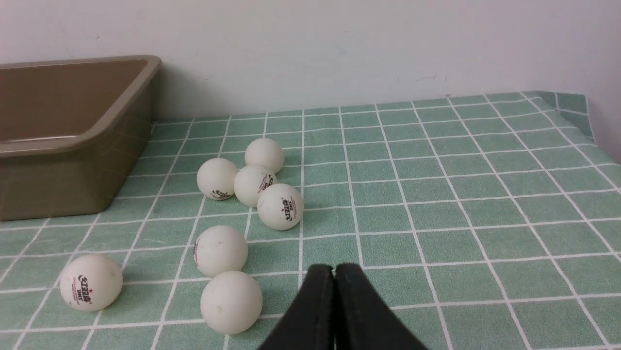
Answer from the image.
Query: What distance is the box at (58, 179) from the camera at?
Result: 38.8 centimeters
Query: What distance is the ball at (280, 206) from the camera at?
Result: 36.1 centimeters
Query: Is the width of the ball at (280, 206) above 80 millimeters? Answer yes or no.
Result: no
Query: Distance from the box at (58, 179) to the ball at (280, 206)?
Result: 19.9 centimeters
